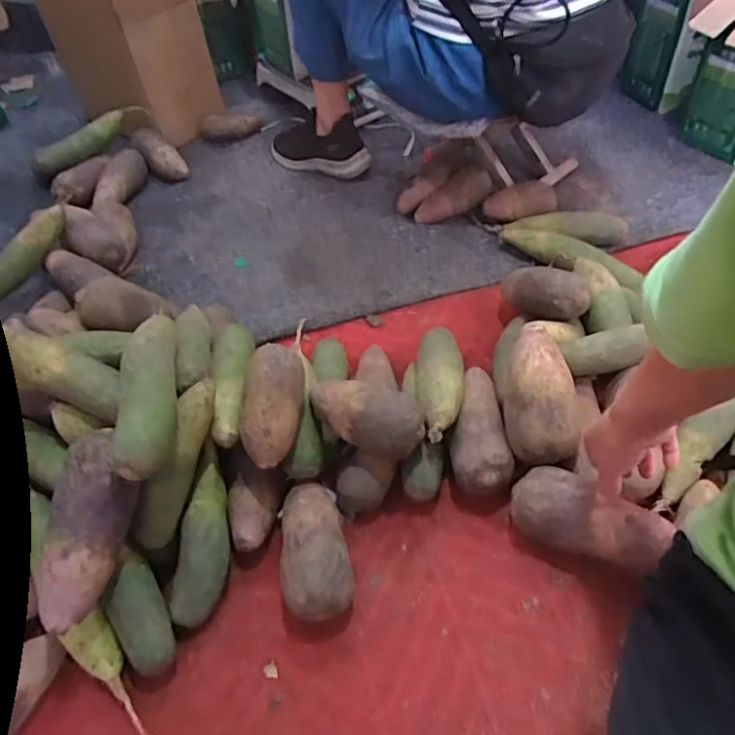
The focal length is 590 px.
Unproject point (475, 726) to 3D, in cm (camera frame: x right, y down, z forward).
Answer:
(10.1, 33.7, 55.4)

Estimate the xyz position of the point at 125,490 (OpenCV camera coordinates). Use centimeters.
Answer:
(-24.2, 12.3, 59.0)

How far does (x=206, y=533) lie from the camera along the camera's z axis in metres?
0.62

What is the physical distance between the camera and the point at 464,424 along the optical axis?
27.25 inches

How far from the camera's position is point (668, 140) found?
47.60 inches

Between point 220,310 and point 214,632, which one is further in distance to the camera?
point 220,310

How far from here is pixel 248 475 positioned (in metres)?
0.69

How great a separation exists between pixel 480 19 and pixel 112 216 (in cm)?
69.6

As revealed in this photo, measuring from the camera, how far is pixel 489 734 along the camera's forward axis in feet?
1.80

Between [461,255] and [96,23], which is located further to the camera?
[96,23]

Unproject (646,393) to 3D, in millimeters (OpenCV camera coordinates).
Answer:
(212, 20, 448)

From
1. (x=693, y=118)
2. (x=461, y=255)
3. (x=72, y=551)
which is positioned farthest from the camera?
(x=693, y=118)

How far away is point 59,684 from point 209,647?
155 mm

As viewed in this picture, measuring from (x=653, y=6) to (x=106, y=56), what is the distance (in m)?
1.17

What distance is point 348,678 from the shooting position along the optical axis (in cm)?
59.5

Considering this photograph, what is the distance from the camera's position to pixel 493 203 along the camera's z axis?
101.8 centimetres

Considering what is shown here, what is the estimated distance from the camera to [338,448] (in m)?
0.75

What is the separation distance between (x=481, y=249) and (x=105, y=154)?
83.3 centimetres

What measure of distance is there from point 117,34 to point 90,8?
0.267ft

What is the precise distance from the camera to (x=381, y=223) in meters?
1.12

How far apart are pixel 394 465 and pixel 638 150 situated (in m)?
0.93

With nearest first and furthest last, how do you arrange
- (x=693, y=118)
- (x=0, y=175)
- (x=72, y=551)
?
(x=72, y=551) < (x=693, y=118) < (x=0, y=175)

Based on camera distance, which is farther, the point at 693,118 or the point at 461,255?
the point at 693,118
